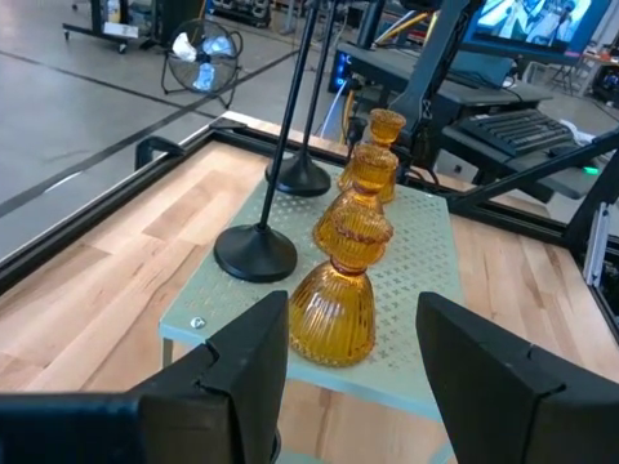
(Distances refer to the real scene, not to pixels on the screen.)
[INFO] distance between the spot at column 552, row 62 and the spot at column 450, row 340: 121 cm
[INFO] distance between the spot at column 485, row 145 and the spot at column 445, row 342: 88 cm
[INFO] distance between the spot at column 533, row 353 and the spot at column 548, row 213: 84 cm
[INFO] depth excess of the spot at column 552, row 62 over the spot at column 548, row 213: 24 cm
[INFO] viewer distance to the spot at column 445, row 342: 9 cm
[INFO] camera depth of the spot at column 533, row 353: 7 cm
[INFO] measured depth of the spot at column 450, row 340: 8 cm
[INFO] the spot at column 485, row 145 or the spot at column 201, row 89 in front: the spot at column 485, row 145
